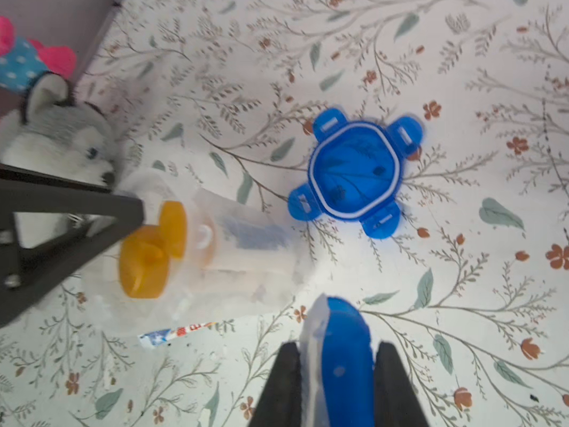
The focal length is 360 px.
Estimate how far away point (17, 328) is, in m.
0.40
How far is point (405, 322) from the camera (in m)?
0.27
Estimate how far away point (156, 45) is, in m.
0.49
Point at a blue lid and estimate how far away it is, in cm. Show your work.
Location: (354, 173)
Endpoints: (311, 156), (400, 180)
Size in pixels = √((400 - 311)² + (180 - 156)²) = 92 px
Real size ≈ 8.6 cm
Depth = focal length · real size / size in pixels = 360 · 8.6 / 92 = 33.7 cm
